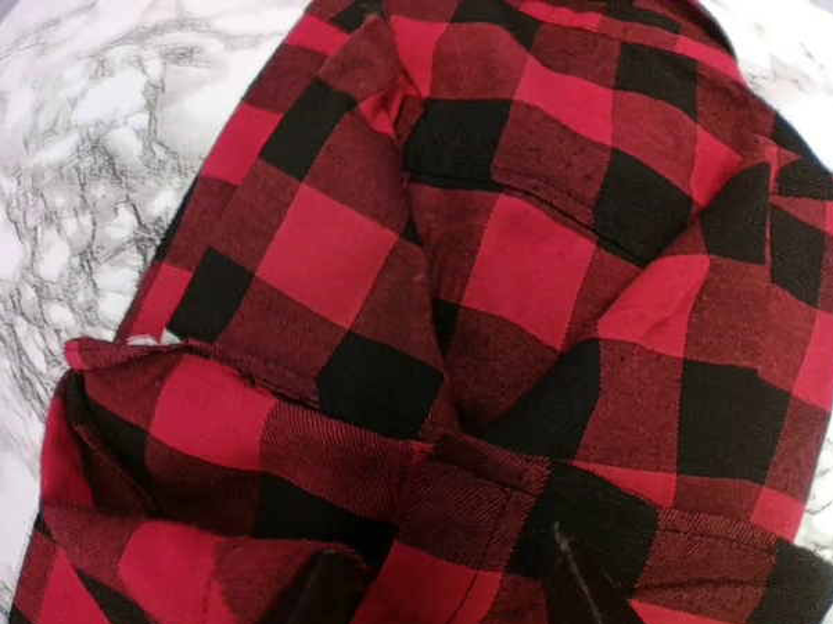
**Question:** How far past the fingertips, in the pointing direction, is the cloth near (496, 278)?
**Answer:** 8.1 cm

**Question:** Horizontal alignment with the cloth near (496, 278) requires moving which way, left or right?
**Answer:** right

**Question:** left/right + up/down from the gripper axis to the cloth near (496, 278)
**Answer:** 2.0 cm to the right; 3.6 cm up

